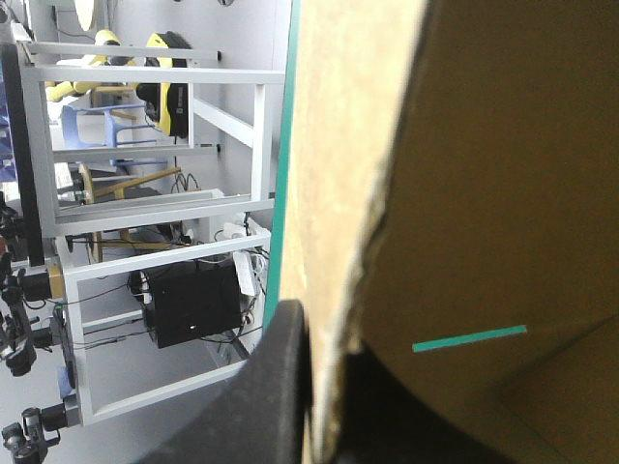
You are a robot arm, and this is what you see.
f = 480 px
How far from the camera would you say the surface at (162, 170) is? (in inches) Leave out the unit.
147

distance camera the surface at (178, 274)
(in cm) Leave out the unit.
240

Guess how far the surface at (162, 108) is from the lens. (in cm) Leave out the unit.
350

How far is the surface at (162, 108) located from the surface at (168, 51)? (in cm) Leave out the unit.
67

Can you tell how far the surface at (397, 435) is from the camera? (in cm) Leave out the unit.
6

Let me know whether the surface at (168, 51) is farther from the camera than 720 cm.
no

